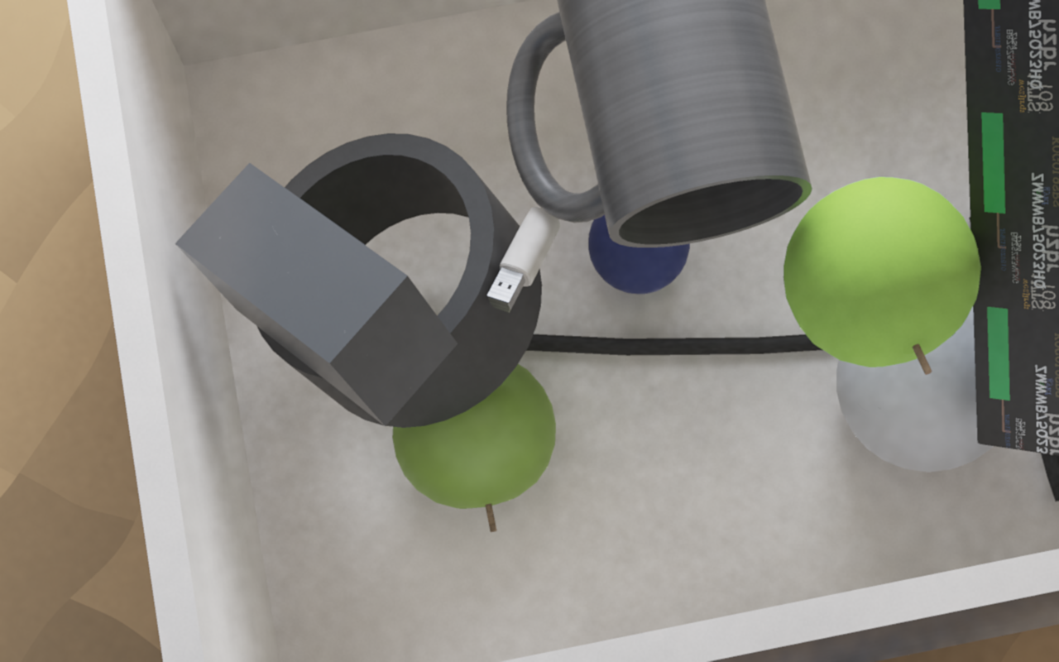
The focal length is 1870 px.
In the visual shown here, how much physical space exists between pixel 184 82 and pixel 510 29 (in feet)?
0.439

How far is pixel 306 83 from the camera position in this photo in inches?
29.92

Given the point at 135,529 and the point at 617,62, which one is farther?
the point at 135,529

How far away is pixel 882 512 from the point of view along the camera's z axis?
710mm

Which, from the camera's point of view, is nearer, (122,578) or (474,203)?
(474,203)

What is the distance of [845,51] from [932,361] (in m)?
0.161

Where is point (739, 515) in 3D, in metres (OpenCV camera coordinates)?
(0.080, 0.070, 0.711)

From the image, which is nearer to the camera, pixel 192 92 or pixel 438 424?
pixel 438 424

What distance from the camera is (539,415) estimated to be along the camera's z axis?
673mm

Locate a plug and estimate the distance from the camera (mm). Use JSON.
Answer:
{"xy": [524, 257], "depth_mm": 624}

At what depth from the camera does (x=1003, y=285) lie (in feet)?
2.006

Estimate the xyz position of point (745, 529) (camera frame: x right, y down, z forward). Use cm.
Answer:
(8.2, 7.5, 71.0)

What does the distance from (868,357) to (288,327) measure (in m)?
0.185

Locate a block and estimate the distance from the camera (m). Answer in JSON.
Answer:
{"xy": [318, 292], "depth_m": 0.582}

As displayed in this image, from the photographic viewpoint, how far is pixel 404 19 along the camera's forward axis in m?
0.762

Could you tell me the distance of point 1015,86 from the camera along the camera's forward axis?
58.2 cm

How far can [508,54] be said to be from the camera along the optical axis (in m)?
0.762

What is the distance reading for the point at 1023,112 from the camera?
1.916 ft

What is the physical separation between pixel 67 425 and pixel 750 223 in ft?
0.936
